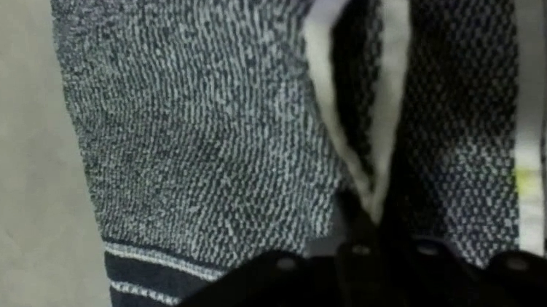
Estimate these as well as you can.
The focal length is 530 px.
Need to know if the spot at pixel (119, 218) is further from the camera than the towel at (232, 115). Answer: yes
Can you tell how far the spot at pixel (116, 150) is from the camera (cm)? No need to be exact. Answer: about 24 centimetres
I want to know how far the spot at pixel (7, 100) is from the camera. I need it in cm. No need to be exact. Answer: about 35 centimetres
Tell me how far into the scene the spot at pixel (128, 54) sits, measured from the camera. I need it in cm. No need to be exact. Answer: about 21 centimetres
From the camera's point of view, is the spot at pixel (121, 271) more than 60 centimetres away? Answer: no
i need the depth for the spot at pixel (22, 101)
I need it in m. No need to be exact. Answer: about 0.34 metres
